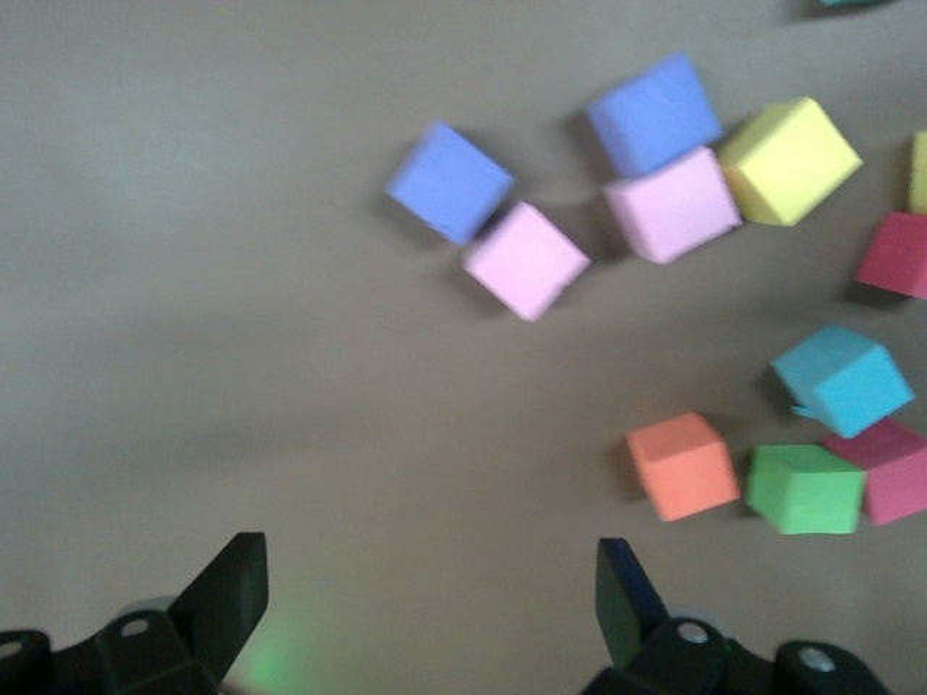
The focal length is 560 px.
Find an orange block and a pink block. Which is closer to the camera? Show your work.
Orange block: pixel (681, 456), depth ≈ 45.3 cm
Pink block: pixel (677, 209), depth ≈ 39.1 cm
Compare the depths: 39.1 < 45.3
Closer to the camera: pink block
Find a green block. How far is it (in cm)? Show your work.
Position in the image: (803, 488)
Opposite edges: (805, 445), (805, 532)
Size in the image = 532 - 445 = 87 px
Real size ≈ 7.7 cm
Distance from the camera = focal length · real size / size in the image = 560 · 7.7 / 87 = 49.6 cm
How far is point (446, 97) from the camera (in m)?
0.42
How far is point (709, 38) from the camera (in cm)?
41.3
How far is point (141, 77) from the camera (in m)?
0.41
